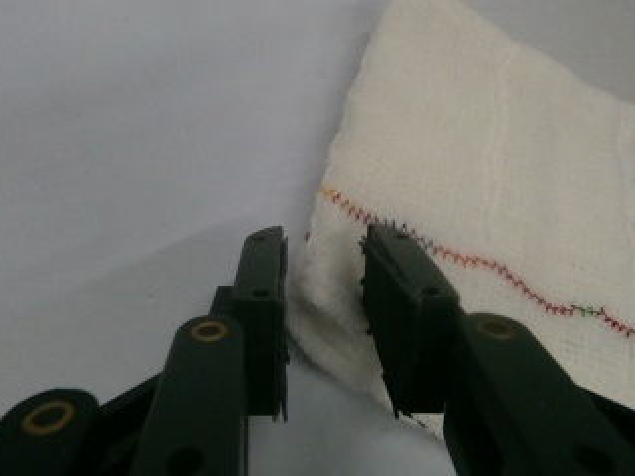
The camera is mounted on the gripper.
range to the cloth at column 505, row 199	12 cm
pixel column 241, row 235 observed depth	12 cm
depth order pixel column 90, row 425 vs pixel column 118, row 52 - farther	pixel column 118, row 52
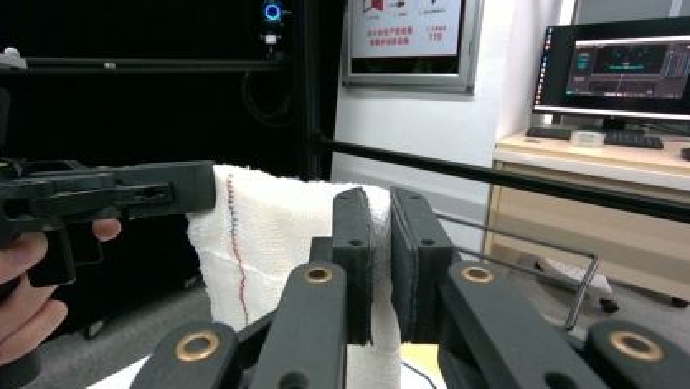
range to pixel column 496, row 17	122 cm
the towel at column 263, row 236 observed depth	17 cm
depth order pixel column 81, row 86 vs pixel column 624, row 210 - farther	pixel column 81, row 86
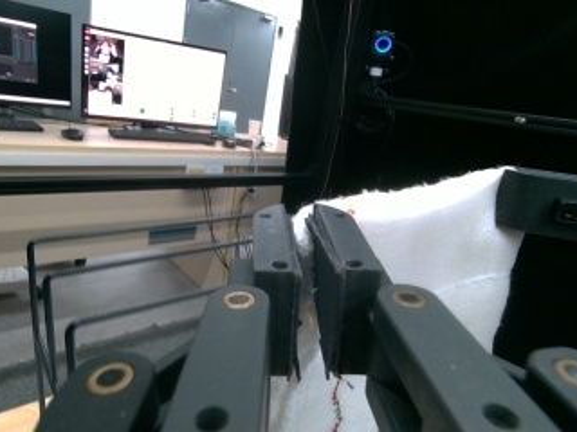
range to the towel at column 437, row 224	16 cm
pixel column 146, row 173 observed depth	139 cm
depth order pixel column 430, row 85 vs pixel column 208, row 202 - farther	pixel column 208, row 202
